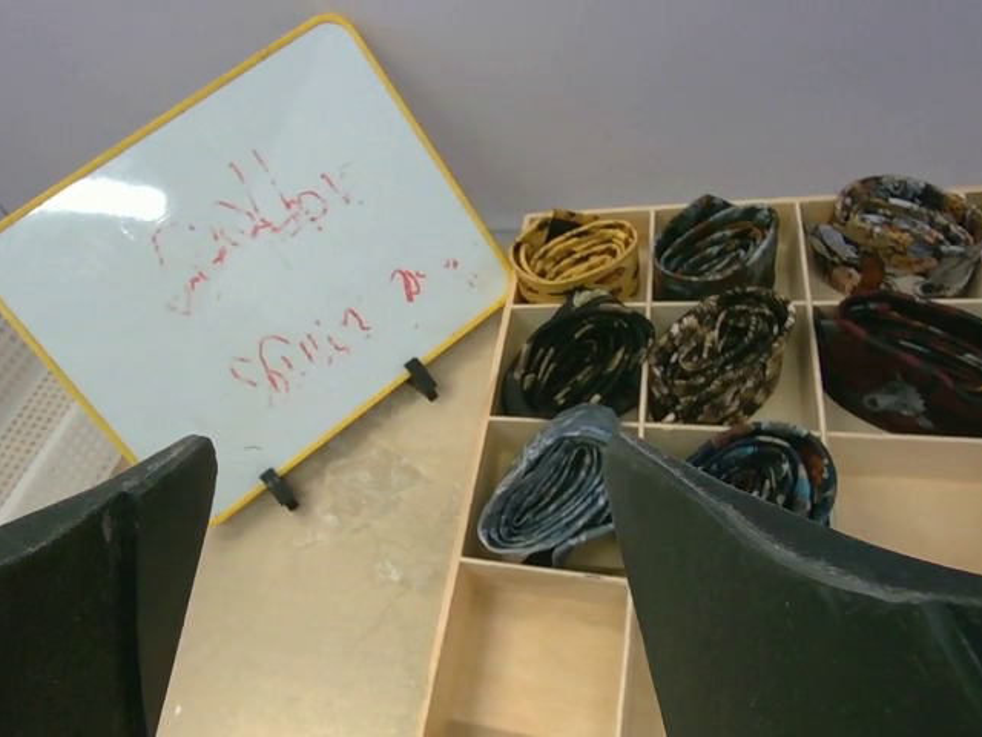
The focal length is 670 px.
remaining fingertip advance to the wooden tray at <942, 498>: 12 cm
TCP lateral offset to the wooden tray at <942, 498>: 33 cm to the right
